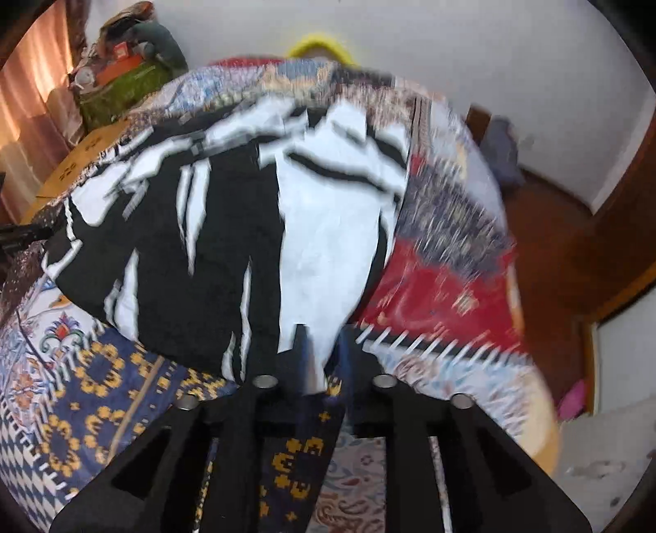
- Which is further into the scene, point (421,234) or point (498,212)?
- point (498,212)
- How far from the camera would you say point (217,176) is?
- 18.5 cm
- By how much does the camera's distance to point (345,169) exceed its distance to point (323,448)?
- 6.3 cm
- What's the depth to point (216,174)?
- 18.5 cm
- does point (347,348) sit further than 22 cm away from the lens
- no
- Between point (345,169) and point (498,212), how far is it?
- 28.1 cm
